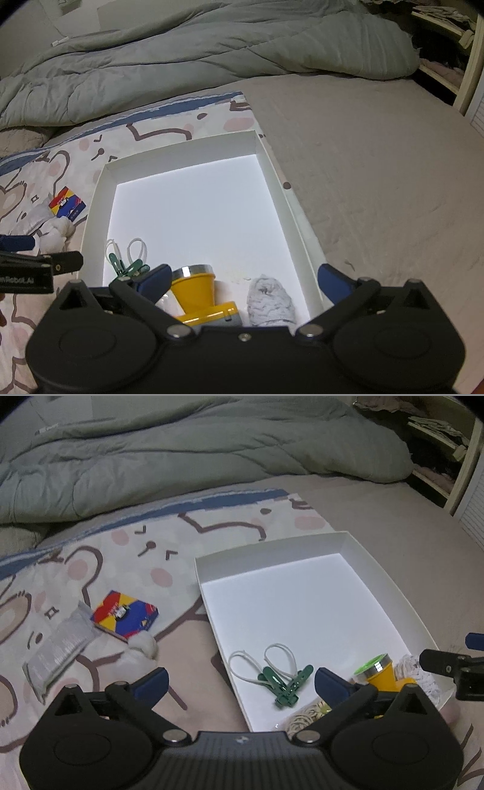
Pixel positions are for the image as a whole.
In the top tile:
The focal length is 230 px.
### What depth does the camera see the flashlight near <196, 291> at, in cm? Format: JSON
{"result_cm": 19.9}

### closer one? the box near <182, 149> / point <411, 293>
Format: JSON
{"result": "point <411, 293>"}

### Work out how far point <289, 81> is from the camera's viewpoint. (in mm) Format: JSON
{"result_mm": 619}

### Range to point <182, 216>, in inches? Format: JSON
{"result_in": 12.5}

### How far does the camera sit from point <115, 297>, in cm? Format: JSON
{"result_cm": 7.3}

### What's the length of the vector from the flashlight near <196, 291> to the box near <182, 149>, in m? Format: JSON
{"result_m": 0.241}

